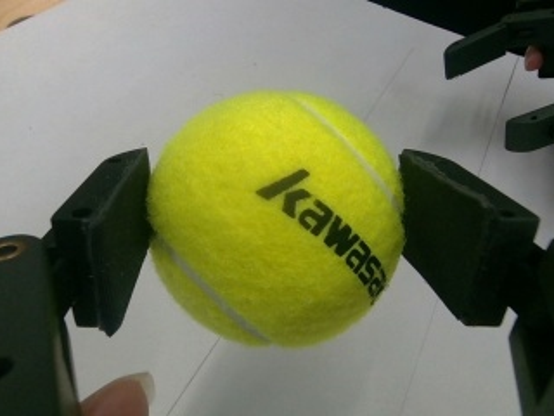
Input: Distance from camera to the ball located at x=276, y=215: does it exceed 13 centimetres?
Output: No.
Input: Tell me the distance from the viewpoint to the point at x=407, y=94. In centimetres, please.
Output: It's 34 centimetres away.
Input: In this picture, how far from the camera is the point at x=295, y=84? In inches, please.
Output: Estimated at 13 inches.
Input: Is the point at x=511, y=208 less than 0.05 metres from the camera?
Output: No.
